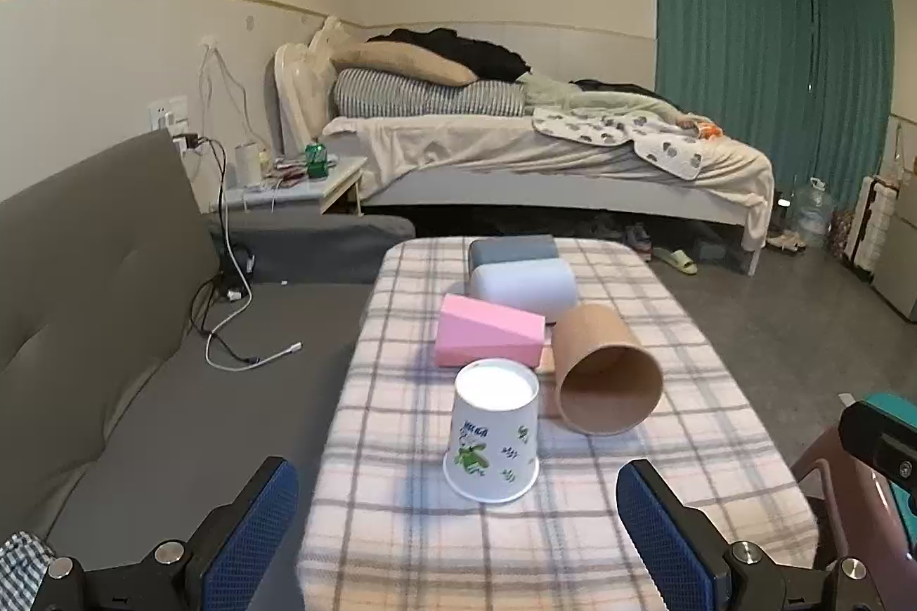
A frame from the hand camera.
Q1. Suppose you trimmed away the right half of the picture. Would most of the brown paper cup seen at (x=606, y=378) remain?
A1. No

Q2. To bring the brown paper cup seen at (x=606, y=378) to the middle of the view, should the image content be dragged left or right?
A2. Left

